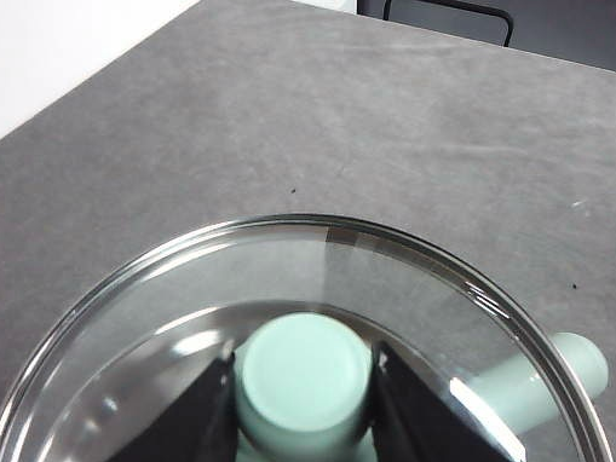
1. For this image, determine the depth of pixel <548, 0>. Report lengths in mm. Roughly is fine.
about 2820mm
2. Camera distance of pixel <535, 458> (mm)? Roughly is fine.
about 236mm
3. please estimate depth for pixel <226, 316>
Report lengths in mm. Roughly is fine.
about 171mm
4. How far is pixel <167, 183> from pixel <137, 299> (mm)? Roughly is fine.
about 348mm
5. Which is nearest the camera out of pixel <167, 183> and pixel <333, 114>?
pixel <167, 183>
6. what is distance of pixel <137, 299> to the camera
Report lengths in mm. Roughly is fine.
about 167mm
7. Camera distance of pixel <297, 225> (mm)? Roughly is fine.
about 188mm
